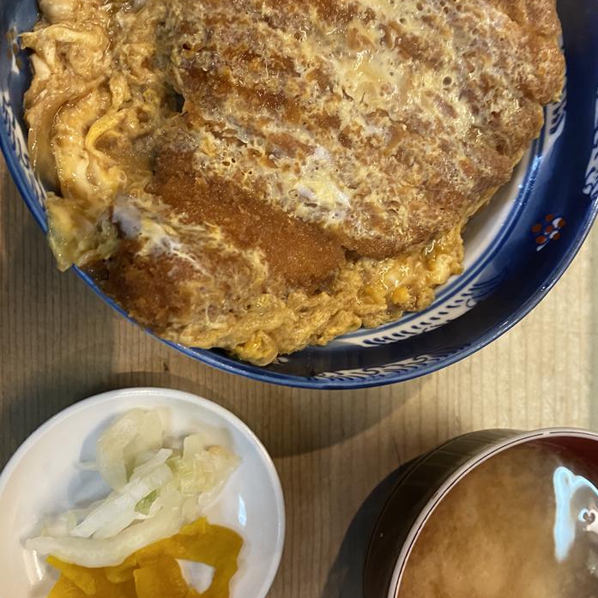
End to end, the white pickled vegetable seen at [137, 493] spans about 6.3 centimeters.
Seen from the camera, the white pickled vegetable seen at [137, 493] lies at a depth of 28.9 centimeters.
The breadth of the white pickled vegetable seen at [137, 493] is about 3.8 centimeters.
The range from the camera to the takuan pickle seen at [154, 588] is 29.5 centimeters.
